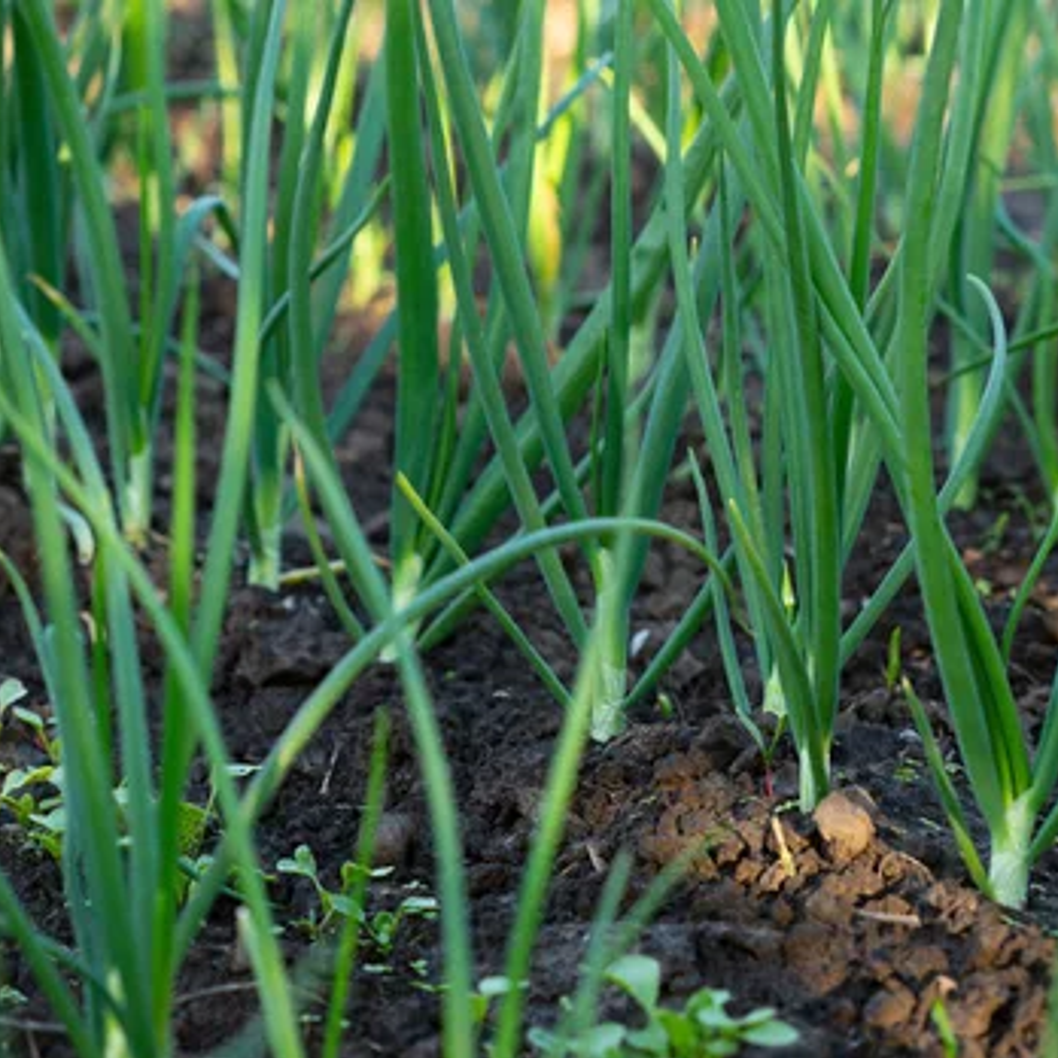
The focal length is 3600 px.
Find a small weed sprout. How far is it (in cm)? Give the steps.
Location: (670, 1035)
Endpoints: (533, 1035), (798, 1038)
Span in the image = √((798 − 533)² + (1038 − 1035)²) = 265 px
Physical span ≈ 7.0 cm
Distance from the camera = focal length × physical span / span in the image = 3600 × 7.0 / 265 = 95.1 cm
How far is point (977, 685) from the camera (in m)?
1.039
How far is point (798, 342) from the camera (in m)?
1.056
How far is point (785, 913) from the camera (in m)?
1.059
